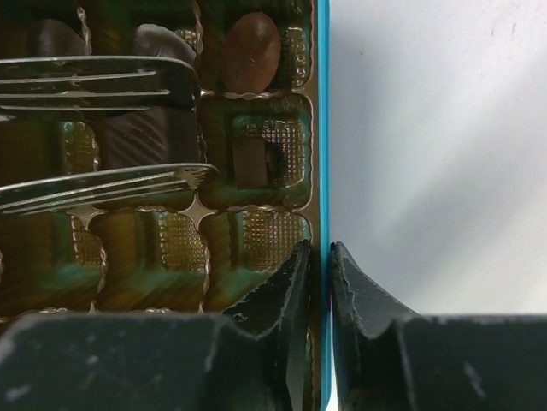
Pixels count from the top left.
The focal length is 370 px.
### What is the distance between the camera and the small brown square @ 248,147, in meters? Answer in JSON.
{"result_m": 0.166}

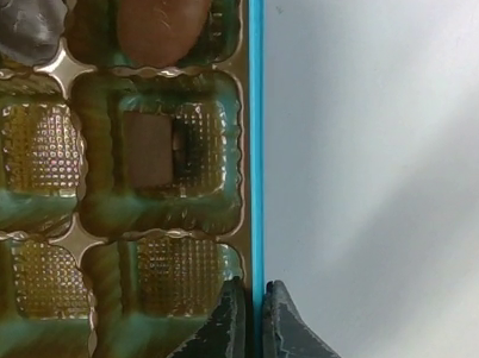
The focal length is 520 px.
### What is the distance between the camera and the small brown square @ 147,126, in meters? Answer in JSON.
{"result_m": 0.173}

